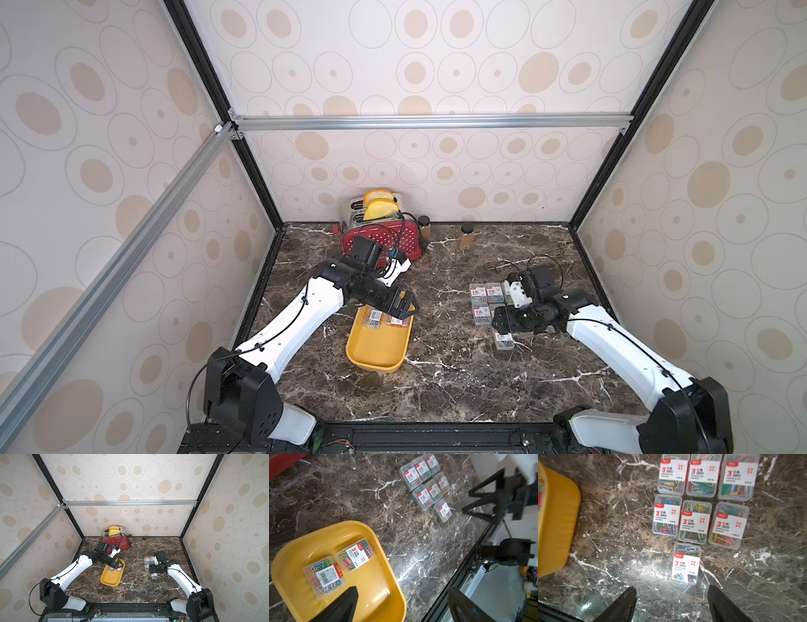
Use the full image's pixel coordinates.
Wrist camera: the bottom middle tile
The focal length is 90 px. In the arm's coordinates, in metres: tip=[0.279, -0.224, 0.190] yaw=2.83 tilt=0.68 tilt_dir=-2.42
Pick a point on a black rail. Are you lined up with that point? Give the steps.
Black rail: at (458, 574)
Where the gripper would land if it went straight down: (377, 564)
Gap right in the picture ≈ 0.322 m
Gap up in the picture ≈ -0.059 m
Picture right, in the arm's axes = (cos(yaw), sin(yaw)) = (cos(2.83), sin(2.83)) = (-0.952, 0.307)
Picture up, in the arm's axes = (-sin(yaw), cos(yaw)) = (-0.307, -0.952)
Move = gap right × picture right + gap up × picture up = 0.322 × (-0.952, 0.307) + (-0.059) × (-0.307, -0.952) = (-0.288, 0.155) m
Target = tip + move = (0.279, -0.224) + (-0.288, 0.155) = (-0.009, -0.069) m
Distance to move = √((-0.288)² + 0.155²) = 0.327 m
Lined up (within 0.02 m)? 0.327 ≥ 0.02, so no
